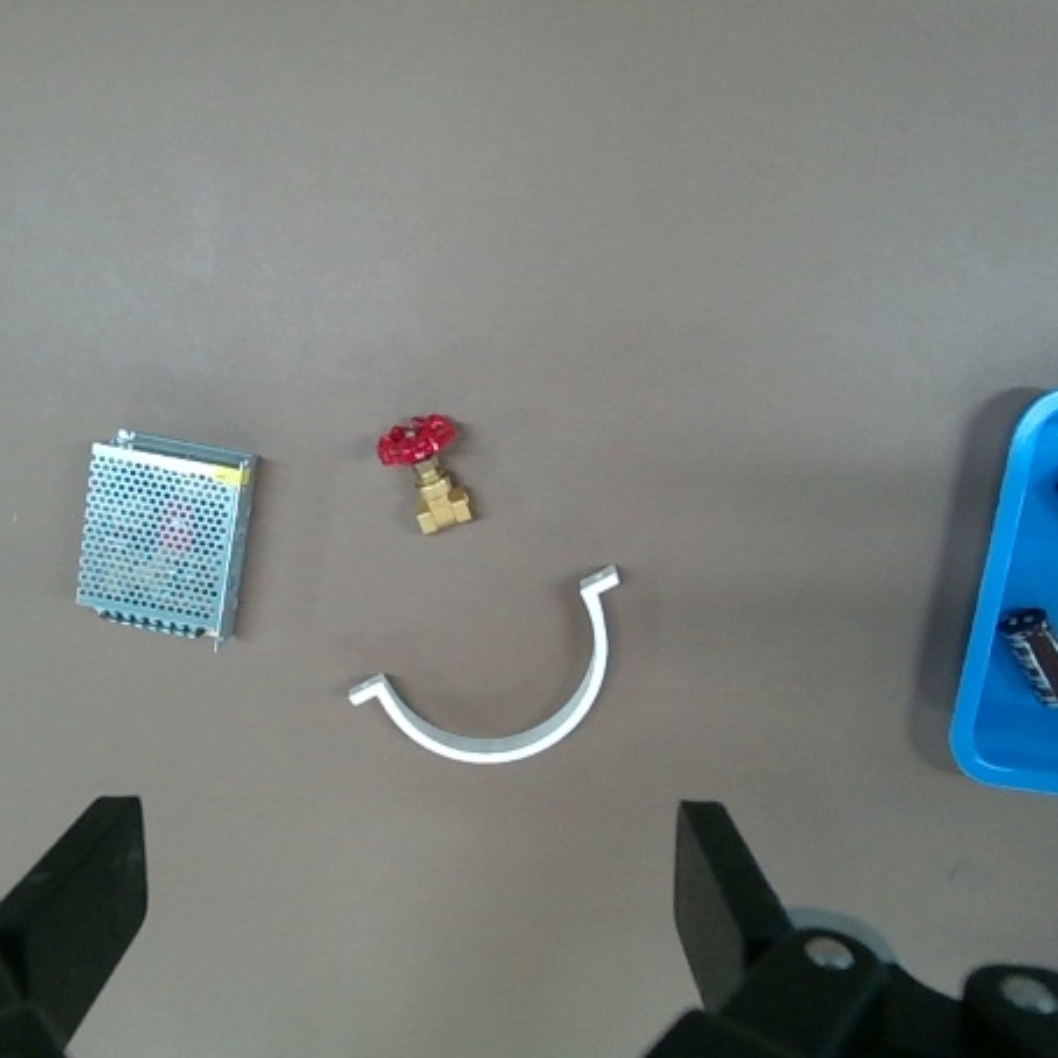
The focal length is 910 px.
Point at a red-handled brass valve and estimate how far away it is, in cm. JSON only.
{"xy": [415, 441], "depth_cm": 56.7}
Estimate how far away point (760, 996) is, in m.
0.10
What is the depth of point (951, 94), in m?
0.56
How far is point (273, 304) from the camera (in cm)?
59.7
